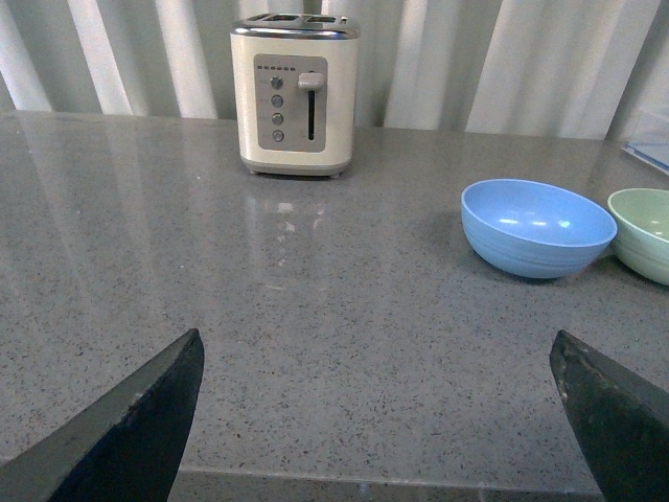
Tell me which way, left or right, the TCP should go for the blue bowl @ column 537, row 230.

right

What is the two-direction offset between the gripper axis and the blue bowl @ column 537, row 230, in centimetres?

20.2 cm right, 12.1 cm down

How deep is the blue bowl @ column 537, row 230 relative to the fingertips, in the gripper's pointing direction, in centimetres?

30.7 cm

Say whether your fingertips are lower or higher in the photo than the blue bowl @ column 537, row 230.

lower

